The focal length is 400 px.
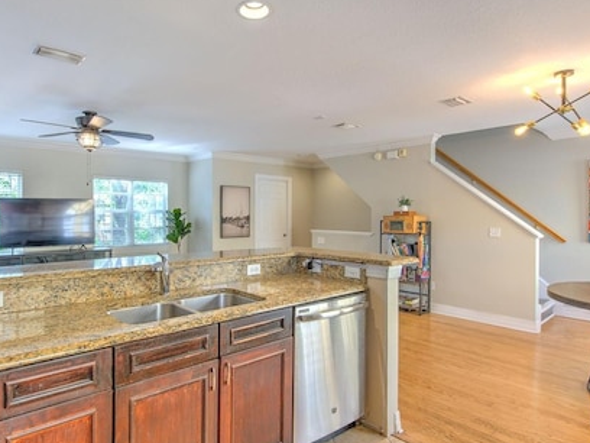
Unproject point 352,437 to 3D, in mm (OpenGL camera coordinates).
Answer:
(347, -1359, -2538)

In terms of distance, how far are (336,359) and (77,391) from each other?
4.78 feet

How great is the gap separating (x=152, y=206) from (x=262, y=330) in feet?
18.8

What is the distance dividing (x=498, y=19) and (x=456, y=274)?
12.8 ft

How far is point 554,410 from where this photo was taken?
303cm

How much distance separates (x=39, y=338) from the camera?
4.57 ft

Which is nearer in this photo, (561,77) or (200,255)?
(200,255)

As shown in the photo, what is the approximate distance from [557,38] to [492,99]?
1334 mm

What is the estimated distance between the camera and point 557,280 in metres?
5.83

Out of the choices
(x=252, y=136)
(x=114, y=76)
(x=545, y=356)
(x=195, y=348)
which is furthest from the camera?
(x=252, y=136)

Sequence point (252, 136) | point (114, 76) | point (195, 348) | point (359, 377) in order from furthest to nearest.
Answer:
point (252, 136) → point (114, 76) → point (359, 377) → point (195, 348)

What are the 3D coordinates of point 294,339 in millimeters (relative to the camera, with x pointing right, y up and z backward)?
(-13, -639, -2168)

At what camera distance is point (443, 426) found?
8.96 feet

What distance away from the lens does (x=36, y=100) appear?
3.63m

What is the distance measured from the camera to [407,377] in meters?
3.50

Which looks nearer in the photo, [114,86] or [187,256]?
[187,256]

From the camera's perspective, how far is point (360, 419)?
2660 mm

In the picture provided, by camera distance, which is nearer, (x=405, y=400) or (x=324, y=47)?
(x=324, y=47)

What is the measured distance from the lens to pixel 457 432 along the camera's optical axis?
8.76ft

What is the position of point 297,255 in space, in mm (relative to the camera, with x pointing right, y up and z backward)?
(3, -258, -3028)

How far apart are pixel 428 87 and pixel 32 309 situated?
3.28 metres

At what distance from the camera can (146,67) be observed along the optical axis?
2895 mm

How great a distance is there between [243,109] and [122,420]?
10.8 ft
